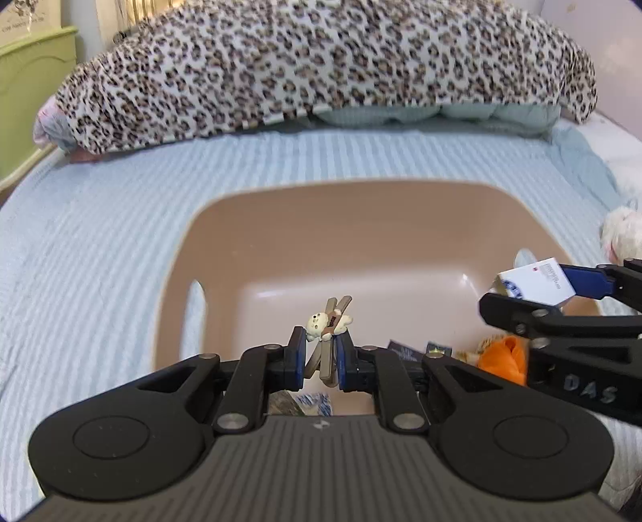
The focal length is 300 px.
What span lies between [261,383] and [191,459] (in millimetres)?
34

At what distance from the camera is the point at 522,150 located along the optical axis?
53.1cm

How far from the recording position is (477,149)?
526 mm

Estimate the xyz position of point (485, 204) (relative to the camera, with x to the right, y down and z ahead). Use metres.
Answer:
(0.158, -0.055, 0.255)

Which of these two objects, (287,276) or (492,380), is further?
(287,276)

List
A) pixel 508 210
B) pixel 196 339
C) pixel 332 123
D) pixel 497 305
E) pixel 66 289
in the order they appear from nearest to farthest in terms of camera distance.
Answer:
pixel 497 305 → pixel 196 339 → pixel 508 210 → pixel 66 289 → pixel 332 123

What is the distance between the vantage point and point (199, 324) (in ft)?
0.675

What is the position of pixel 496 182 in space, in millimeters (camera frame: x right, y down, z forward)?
(301, -136, 442)

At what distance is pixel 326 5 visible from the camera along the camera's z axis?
41.0 centimetres

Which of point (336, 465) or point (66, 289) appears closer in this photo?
point (336, 465)

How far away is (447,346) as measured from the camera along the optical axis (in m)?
0.257

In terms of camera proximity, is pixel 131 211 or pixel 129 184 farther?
pixel 129 184

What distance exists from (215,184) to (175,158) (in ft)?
0.522

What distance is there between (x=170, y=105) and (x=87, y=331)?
1.561 ft

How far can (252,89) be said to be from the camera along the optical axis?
493 mm

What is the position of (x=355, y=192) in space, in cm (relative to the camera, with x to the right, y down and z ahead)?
(2.8, -5.7, 24.3)

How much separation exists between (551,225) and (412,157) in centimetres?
27.4

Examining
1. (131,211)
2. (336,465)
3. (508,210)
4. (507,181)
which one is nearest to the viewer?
(336,465)

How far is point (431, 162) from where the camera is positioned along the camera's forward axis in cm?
49.2

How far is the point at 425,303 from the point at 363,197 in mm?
128

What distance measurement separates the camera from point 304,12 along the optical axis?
414mm

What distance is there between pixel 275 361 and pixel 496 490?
0.261 feet

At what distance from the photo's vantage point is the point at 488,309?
124 millimetres
